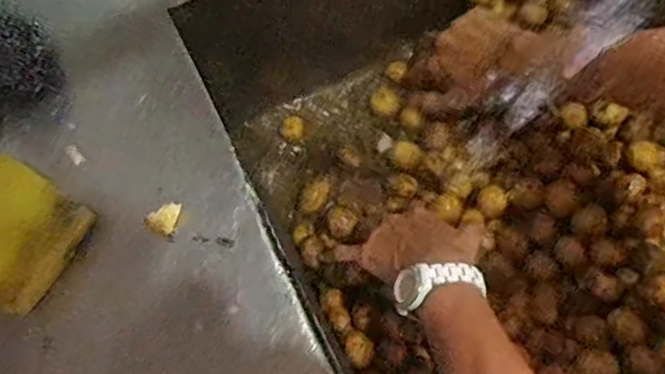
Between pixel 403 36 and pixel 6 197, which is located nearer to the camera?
pixel 6 197

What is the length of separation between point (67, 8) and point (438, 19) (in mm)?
366

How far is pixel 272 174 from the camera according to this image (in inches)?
24.00

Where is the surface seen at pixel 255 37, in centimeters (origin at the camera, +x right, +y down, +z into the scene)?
(-8.0, -15.5, 61.0)

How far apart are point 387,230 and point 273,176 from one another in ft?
0.563

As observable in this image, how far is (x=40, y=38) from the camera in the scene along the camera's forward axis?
0.386 metres

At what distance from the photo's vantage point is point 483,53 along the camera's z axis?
52.5 centimetres

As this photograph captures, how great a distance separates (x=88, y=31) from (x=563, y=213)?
410 mm

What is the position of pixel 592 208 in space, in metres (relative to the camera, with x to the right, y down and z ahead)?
(0.224, 0.018, 0.520)

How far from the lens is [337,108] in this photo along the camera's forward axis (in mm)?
630

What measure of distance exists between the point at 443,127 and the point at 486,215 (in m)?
0.098

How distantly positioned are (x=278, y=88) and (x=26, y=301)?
359mm

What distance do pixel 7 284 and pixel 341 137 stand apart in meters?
0.363

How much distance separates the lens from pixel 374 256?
1.565 feet

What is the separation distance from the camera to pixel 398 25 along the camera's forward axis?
62.1 cm

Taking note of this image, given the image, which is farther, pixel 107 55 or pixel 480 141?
pixel 480 141

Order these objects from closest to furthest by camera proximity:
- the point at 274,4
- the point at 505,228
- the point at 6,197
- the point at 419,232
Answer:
the point at 6,197, the point at 419,232, the point at 505,228, the point at 274,4

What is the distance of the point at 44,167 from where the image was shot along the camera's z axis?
0.377 metres

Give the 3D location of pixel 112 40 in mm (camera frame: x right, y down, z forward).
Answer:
(-156, -104, 416)

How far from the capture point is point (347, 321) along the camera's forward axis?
0.513m

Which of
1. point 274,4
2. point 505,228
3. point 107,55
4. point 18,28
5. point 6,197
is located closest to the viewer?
point 6,197

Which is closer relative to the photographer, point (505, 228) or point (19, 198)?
point (19, 198)

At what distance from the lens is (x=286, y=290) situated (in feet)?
1.142
